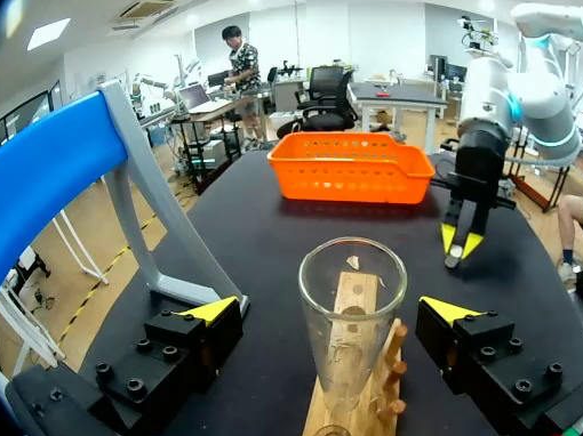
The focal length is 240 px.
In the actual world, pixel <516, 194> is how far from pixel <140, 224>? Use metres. approx. 3.545 metres
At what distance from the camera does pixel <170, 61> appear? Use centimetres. approx. 430.5 centimetres
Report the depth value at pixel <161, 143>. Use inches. approx. 166.1 inches
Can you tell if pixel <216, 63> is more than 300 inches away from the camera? no
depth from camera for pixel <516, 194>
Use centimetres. approx. 154.1 centimetres
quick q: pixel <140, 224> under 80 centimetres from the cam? no
